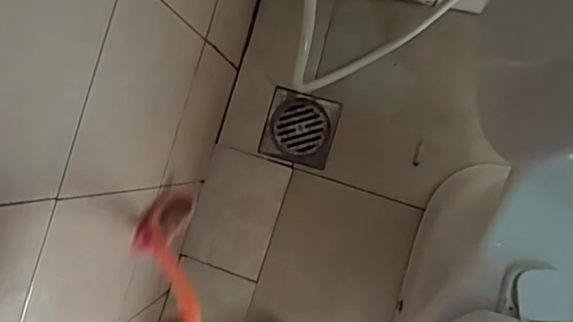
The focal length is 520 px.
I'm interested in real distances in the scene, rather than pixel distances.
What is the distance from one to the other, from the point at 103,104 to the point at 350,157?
0.501 meters

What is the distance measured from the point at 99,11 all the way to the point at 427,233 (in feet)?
1.873

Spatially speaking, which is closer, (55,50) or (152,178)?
(55,50)

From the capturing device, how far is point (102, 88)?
1.414ft

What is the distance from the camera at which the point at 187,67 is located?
24.69 inches

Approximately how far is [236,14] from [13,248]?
1.665 feet

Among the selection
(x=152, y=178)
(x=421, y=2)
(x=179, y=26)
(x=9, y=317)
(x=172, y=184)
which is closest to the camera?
(x=9, y=317)

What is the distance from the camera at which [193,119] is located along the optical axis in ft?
2.356

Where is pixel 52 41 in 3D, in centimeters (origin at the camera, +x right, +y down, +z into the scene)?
(-16.3, -8.3, 34.7)

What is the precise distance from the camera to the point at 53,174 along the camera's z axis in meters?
0.402

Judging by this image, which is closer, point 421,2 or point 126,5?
point 126,5

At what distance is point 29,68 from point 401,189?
2.087 ft

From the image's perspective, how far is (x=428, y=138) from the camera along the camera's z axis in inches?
33.18

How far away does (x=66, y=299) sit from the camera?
0.490 metres

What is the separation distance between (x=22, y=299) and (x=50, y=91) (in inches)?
7.07

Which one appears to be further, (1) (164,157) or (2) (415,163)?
(2) (415,163)

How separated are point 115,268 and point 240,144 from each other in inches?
13.30

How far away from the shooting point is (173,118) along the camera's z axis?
634 millimetres

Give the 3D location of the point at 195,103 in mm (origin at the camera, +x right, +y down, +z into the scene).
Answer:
(-125, -79, 704)

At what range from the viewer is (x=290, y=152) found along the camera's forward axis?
2.863 feet

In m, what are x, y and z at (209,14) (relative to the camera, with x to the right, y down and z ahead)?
(-0.097, -0.185, 0.646)

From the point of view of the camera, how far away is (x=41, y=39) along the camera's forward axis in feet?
1.103

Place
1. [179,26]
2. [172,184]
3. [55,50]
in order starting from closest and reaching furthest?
[55,50], [179,26], [172,184]
